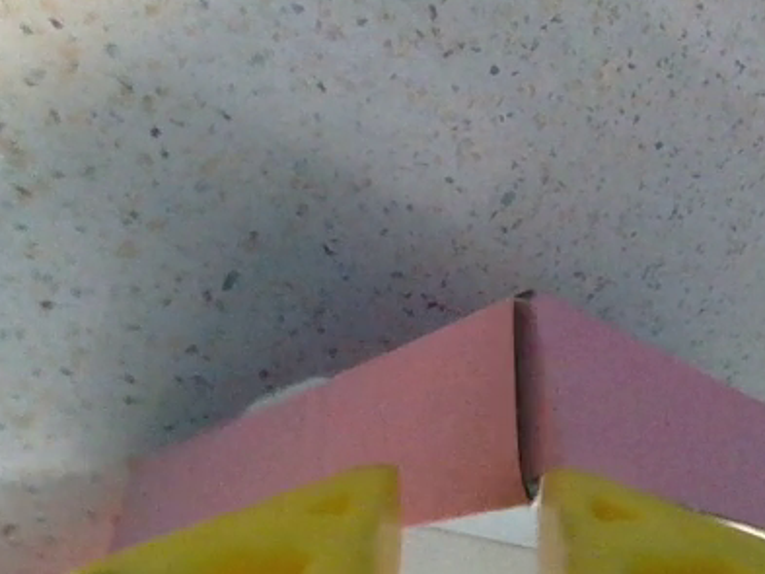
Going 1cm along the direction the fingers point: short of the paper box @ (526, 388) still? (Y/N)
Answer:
Y
